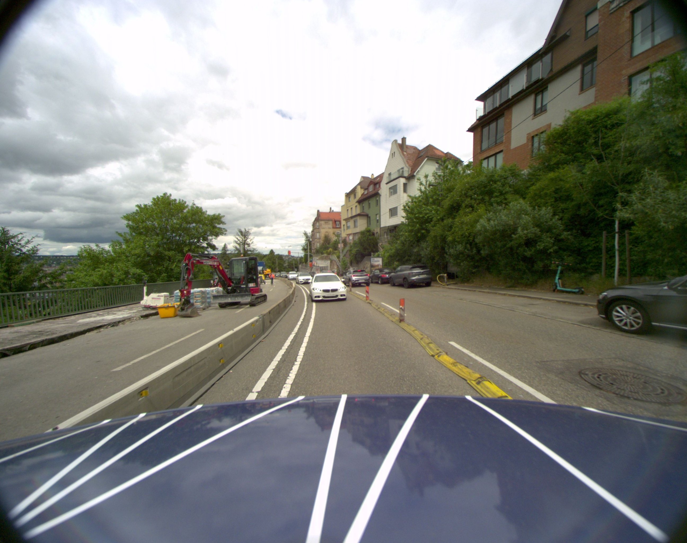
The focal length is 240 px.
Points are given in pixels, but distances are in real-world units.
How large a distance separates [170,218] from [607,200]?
27605mm

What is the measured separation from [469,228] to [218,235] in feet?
75.8

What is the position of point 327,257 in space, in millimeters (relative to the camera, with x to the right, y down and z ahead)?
(-4149, -4018, 57282)

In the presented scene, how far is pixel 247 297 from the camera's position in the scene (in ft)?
36.4

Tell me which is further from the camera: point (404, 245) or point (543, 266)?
point (404, 245)

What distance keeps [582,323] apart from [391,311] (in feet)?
17.5

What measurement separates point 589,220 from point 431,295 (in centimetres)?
688

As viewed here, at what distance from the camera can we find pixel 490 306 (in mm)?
9022

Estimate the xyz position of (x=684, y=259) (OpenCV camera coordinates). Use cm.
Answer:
(836, -37, 594)

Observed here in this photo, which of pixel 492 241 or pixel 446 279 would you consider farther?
pixel 446 279

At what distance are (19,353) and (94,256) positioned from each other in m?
15.9

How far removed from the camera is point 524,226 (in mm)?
9849

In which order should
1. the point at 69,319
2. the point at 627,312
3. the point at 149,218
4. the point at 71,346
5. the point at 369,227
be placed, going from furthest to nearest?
the point at 369,227 → the point at 149,218 → the point at 69,319 → the point at 71,346 → the point at 627,312

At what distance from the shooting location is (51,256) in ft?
69.7

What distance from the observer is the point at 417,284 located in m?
16.1

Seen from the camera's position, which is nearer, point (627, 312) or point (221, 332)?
point (627, 312)

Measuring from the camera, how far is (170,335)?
23.7 ft

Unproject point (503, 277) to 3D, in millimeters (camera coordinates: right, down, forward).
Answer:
(8197, 159, 12495)

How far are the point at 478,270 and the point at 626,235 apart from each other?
860cm

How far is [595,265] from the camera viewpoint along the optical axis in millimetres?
9386

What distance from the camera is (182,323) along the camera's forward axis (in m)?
8.81

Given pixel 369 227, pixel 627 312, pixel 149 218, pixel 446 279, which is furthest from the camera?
pixel 369 227

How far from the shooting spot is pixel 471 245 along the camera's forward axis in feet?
50.3
